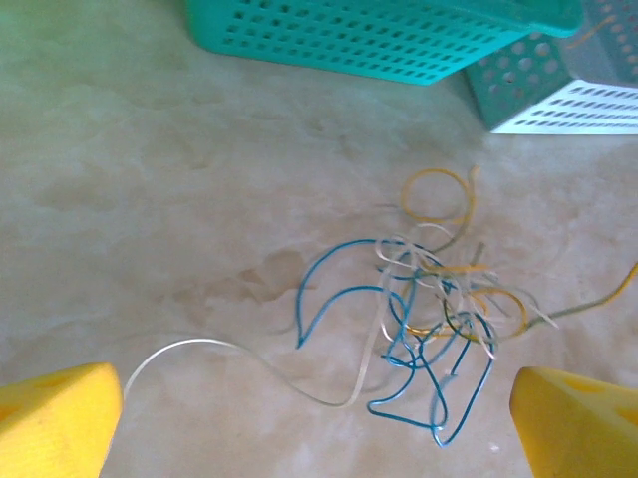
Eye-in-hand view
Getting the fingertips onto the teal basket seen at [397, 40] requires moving 2 in right, 3 in up and 8 in forward.
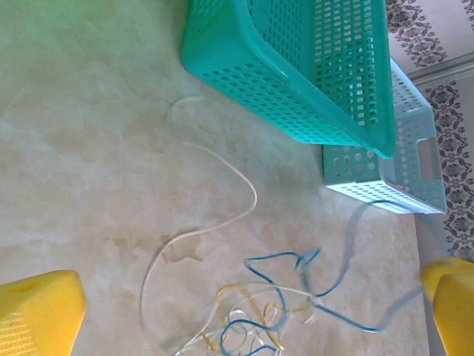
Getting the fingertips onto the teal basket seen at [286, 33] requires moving 1 in right, 1 in up and 16 in forward.
